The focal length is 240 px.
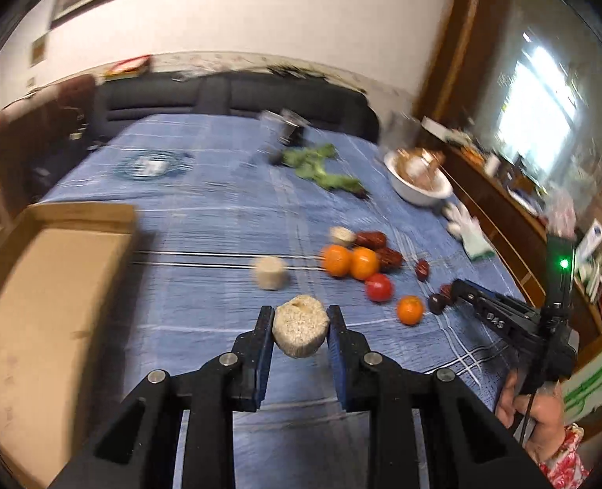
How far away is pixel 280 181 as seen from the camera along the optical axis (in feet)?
1.25

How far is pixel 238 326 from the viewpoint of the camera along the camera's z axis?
7.51 inches

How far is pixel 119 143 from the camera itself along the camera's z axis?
38.9 centimetres

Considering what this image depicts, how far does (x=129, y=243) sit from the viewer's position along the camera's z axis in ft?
0.64

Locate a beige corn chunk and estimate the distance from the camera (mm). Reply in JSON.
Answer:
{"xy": [299, 331], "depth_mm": 101}

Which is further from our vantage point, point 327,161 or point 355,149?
point 355,149

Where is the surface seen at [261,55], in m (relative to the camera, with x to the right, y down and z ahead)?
(-0.240, -1.163, 1.131)

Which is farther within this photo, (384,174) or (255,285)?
(384,174)

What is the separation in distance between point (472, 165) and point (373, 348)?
2.873ft

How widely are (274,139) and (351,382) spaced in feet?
1.81

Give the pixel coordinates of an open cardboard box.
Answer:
(54, 299)

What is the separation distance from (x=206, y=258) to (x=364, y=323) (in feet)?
0.56

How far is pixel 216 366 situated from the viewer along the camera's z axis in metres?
0.07

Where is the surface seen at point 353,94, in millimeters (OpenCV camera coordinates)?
(307, -885, 1197)

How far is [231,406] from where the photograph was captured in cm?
6.1

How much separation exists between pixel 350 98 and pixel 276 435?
1482mm

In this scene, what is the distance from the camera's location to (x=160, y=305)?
184 mm

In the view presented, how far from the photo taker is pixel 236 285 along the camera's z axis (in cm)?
22.2

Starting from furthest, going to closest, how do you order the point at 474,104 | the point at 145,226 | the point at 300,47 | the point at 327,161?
1. the point at 300,47
2. the point at 474,104
3. the point at 327,161
4. the point at 145,226
